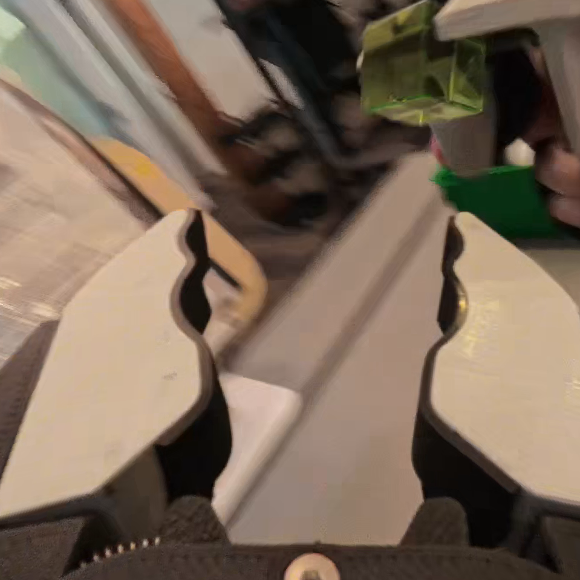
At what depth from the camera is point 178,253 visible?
0.108m

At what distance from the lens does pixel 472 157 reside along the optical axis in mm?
180

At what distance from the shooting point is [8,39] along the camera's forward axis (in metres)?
3.910

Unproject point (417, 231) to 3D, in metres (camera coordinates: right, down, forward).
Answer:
(0.188, -0.089, 0.694)

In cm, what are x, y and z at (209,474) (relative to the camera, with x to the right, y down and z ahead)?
(-1.2, 2.8, 8.1)

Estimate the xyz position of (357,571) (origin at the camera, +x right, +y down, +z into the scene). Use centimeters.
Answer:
(0.7, 2.9, 5.3)

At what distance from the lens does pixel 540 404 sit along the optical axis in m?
0.073

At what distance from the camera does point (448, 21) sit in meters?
0.111

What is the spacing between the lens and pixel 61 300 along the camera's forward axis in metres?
0.453

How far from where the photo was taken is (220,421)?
82 mm

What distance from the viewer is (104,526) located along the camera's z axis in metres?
0.066

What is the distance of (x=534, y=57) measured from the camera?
0.583 feet
